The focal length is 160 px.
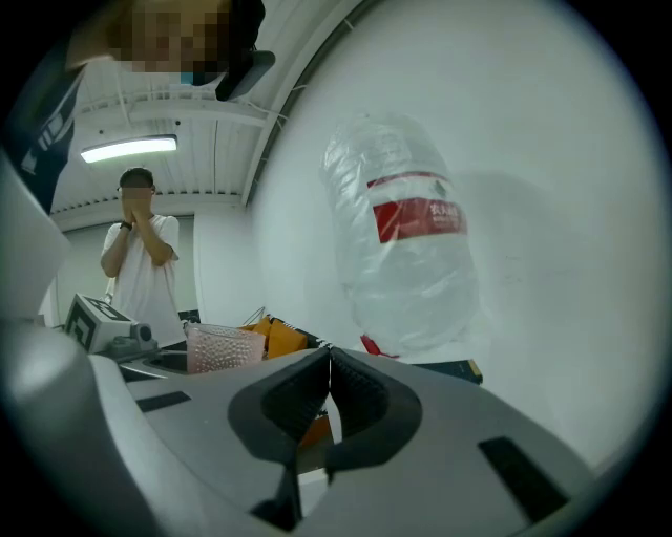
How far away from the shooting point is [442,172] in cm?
20.6

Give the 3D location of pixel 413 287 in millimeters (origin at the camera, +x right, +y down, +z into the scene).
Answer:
(104, 26, 197)

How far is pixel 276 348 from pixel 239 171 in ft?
8.516

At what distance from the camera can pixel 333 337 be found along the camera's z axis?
864 millimetres

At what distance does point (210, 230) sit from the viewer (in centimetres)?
232.0

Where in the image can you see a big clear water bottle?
[404, 236]

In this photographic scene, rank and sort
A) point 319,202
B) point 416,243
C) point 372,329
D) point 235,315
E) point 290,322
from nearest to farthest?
point 416,243, point 372,329, point 319,202, point 290,322, point 235,315

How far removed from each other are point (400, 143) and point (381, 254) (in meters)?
0.182

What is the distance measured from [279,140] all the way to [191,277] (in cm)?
252.3

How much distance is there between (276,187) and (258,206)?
2.804 ft

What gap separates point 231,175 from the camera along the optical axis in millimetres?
2103

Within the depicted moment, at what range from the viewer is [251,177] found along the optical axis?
2.034 metres

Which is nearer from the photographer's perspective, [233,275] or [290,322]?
[290,322]

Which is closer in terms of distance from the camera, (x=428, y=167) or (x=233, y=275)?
(x=428, y=167)

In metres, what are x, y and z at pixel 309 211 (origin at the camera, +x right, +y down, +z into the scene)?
(-0.165, -0.372, 0.990)

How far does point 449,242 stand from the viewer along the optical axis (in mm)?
190

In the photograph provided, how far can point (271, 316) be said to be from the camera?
196.4cm

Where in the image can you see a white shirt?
(142, 274)

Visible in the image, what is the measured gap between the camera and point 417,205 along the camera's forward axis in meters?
0.192
